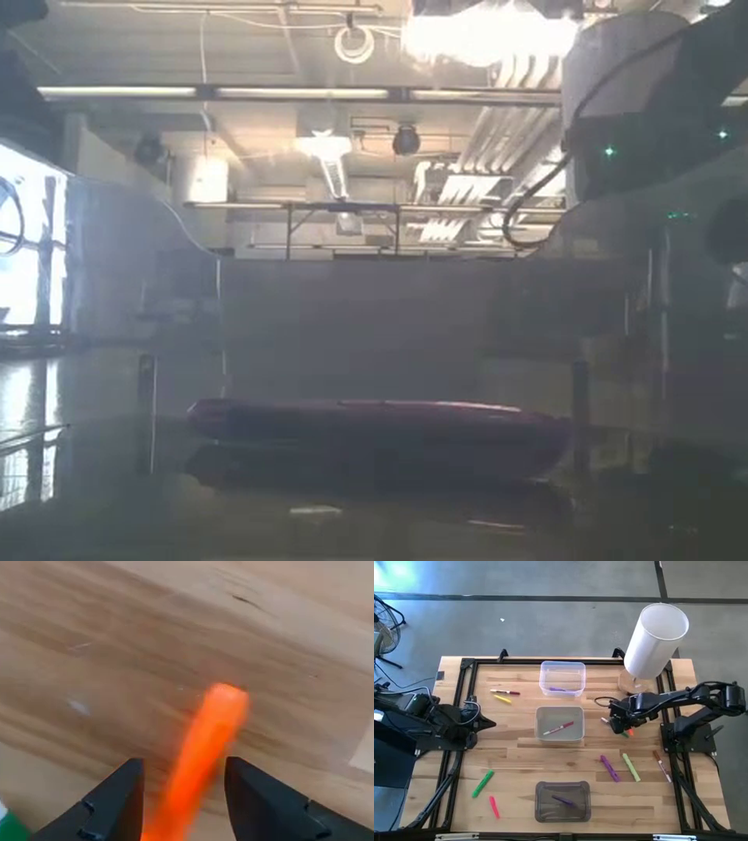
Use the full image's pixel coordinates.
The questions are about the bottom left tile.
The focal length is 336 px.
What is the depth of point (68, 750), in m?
0.11
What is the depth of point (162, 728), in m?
0.11
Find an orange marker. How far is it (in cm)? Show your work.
Location: (193, 770)
Endpoints: (164, 783), (201, 800)
Size in pixels = sqrt((201 - 164)^2 + (800 - 783)^2) = 41 px
Real size ≈ 1.4 cm
Distance from the camera = focal length * real size / size in pixels = 336 * 1.4 / 41 = 11.5 cm
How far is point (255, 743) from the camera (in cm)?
11.5
